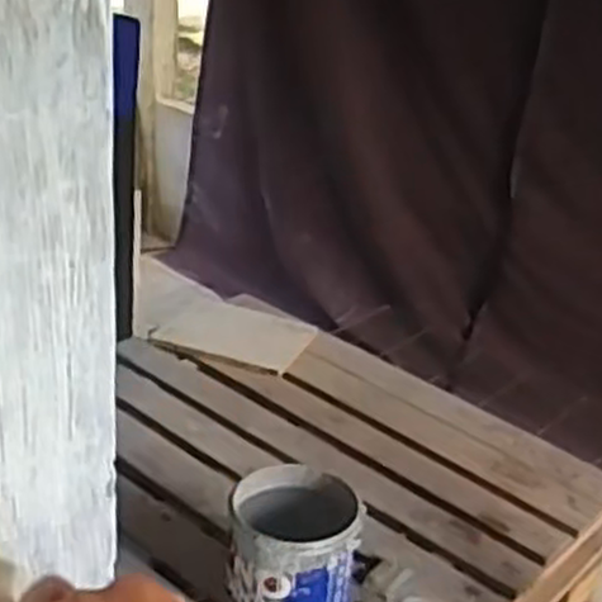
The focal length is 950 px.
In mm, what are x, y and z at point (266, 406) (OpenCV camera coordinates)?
(-69, 214, 1918)

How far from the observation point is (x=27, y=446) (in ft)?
1.779

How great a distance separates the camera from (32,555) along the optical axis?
574mm

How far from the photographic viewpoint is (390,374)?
2002 mm

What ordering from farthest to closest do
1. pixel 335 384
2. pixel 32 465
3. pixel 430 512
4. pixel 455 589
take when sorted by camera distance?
pixel 335 384
pixel 430 512
pixel 455 589
pixel 32 465

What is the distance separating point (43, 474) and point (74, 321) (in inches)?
3.87

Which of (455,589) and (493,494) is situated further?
(493,494)

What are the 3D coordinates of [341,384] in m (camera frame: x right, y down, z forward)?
(0.085, 0.175, 1.965)

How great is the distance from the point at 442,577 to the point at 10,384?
1.079 metres

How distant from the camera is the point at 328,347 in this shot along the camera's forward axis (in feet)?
6.740

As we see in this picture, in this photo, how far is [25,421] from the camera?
0.536 metres

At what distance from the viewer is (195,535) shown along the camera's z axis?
1516 millimetres

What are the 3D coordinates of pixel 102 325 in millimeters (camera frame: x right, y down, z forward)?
(-115, 14, 549)

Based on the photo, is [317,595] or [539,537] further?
[539,537]

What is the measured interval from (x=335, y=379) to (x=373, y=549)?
1.800ft

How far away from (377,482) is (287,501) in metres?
0.380

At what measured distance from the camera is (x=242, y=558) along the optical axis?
4.105ft

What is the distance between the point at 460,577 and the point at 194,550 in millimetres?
423

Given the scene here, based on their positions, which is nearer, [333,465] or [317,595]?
[317,595]

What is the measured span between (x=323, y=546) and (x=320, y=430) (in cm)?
60.0

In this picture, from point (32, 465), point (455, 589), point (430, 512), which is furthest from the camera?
point (430, 512)

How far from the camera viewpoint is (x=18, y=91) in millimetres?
459

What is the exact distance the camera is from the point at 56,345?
53.2 centimetres
